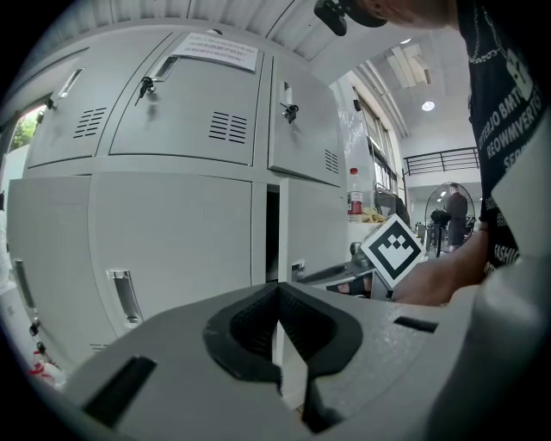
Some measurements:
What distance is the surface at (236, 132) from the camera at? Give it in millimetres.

214 mm

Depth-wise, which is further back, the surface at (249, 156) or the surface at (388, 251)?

the surface at (249, 156)

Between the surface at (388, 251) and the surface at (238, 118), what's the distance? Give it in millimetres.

331 mm

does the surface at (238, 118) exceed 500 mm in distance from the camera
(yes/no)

no

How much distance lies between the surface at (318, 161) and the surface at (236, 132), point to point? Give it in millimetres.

211 mm

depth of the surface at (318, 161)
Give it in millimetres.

315 mm

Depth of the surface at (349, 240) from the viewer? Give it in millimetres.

413 mm

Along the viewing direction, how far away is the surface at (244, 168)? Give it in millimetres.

225 mm

